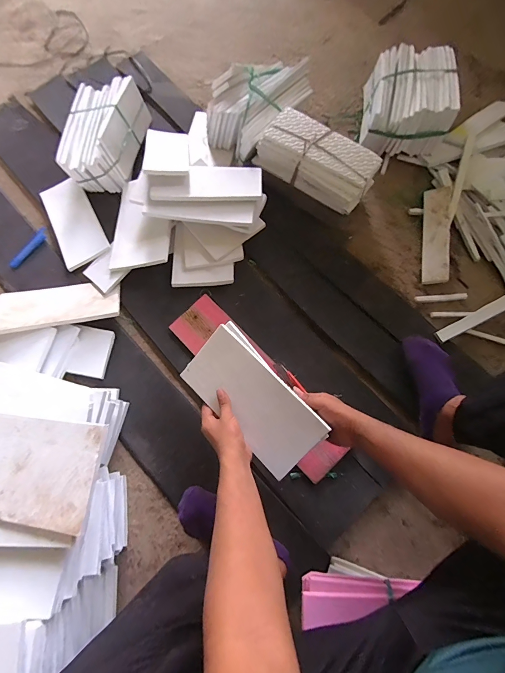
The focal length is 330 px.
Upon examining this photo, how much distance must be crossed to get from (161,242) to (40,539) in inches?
24.40

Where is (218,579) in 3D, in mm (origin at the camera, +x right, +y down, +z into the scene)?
(-39, 278, 376)

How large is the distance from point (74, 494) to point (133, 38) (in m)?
1.366

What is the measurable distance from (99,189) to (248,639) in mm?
1046

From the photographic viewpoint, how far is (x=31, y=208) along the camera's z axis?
0.932 m

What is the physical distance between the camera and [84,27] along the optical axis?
3.708 ft

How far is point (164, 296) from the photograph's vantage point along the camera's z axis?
2.645 feet

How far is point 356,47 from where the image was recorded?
1061mm

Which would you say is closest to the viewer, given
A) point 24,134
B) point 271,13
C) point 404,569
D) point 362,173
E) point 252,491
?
point 252,491

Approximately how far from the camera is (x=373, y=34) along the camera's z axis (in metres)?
1.054

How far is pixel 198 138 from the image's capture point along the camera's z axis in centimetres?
94.8

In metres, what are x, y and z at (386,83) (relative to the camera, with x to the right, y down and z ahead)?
(0.360, -0.680, 0.879)

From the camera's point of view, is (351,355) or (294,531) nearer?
(294,531)

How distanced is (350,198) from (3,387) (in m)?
0.829

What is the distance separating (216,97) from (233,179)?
0.891ft

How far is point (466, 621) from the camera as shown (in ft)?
1.328

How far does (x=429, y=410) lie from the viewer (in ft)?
2.273

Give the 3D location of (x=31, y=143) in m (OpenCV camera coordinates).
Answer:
(-0.654, -0.573, 0.972)

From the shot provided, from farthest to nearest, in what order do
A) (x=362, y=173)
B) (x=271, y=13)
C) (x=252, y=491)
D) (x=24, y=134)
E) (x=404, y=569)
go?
(x=271, y=13) > (x=24, y=134) > (x=362, y=173) > (x=404, y=569) > (x=252, y=491)

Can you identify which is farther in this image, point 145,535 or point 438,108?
point 438,108

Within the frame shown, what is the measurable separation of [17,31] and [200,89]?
69.4 centimetres

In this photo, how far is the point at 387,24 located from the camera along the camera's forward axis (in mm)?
1037

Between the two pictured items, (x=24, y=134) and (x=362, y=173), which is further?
(x=24, y=134)
